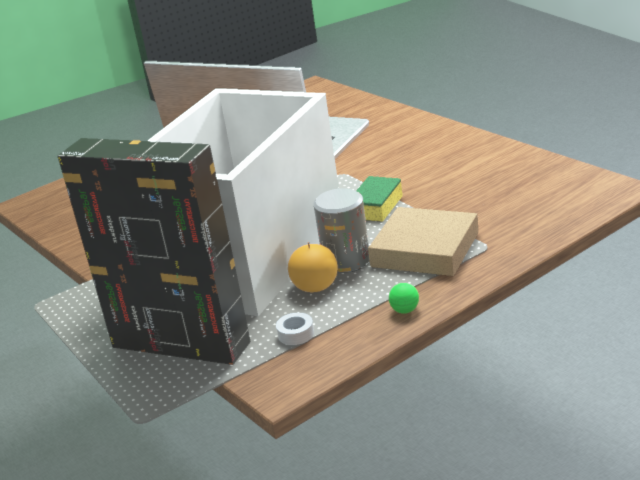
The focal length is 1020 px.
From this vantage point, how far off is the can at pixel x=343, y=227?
1.49 m
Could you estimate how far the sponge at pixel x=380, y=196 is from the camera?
1.66 m
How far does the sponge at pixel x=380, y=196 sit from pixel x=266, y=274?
0.29 m
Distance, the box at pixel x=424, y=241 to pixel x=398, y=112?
0.60 m
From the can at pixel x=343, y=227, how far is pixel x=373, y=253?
0.07 m
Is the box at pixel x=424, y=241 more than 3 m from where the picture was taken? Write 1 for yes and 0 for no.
0
